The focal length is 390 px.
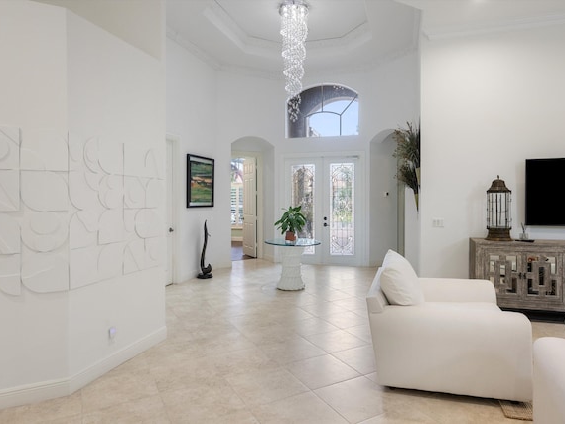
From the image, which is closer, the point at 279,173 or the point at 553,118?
the point at 553,118

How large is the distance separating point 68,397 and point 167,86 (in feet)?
13.9

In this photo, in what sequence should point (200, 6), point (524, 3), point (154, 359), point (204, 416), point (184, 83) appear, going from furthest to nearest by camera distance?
point (184, 83) > point (200, 6) > point (524, 3) > point (154, 359) > point (204, 416)

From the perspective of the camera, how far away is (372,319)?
2576mm

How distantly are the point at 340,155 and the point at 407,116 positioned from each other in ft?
5.05

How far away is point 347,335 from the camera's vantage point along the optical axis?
377cm

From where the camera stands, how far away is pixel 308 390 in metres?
2.69

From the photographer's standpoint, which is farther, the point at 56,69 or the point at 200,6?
the point at 200,6

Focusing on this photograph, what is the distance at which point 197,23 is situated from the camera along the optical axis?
5575mm

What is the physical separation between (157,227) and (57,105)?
1.32m

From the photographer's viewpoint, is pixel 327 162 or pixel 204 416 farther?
pixel 327 162

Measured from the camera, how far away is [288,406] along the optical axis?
98.1 inches

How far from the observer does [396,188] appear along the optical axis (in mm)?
7489

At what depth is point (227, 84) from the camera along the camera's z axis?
287 inches

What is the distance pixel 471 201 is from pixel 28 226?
4397 mm

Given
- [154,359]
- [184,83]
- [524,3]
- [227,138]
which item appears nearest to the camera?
[154,359]

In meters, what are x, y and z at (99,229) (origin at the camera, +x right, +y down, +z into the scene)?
(-1.37, 0.13, 2.94)

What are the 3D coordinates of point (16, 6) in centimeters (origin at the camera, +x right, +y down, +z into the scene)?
(-170, -132, 252)

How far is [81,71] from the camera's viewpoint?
2804 mm

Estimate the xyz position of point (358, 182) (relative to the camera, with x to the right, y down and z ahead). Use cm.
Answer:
(149, -58, 749)

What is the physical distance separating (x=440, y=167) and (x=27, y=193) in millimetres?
4168

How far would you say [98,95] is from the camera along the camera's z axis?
296 cm

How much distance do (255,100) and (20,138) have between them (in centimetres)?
542
